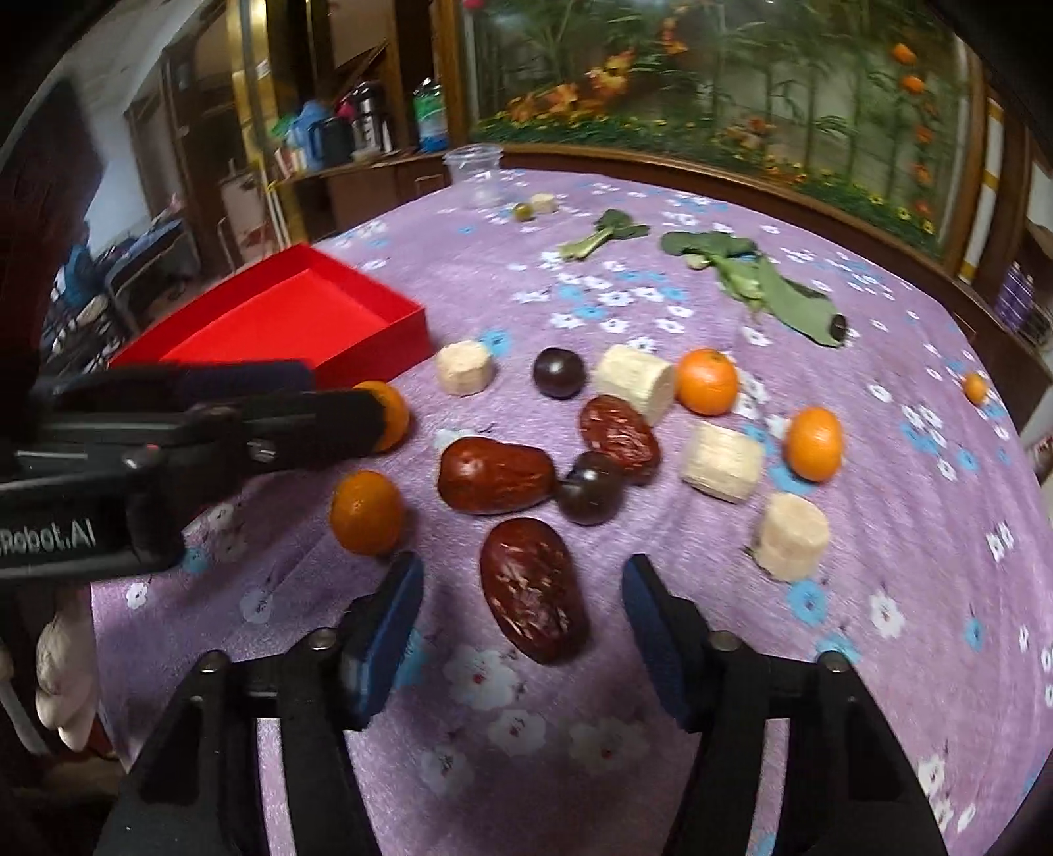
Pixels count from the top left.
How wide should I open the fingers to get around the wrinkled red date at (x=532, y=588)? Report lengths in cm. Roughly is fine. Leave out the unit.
3
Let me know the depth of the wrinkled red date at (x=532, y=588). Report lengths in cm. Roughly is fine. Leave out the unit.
12
